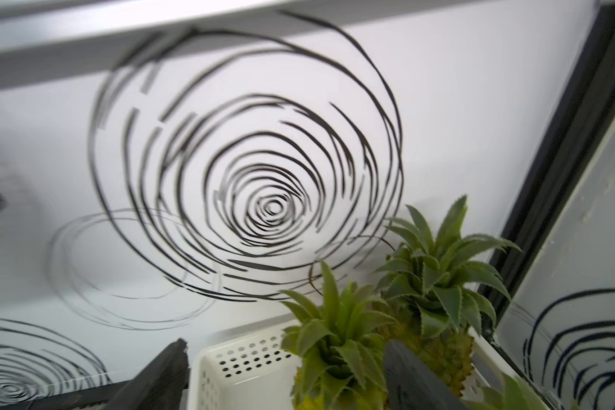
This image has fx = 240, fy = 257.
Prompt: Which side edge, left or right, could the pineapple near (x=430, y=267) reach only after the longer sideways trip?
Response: left

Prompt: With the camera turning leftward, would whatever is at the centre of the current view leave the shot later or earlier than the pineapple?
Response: later

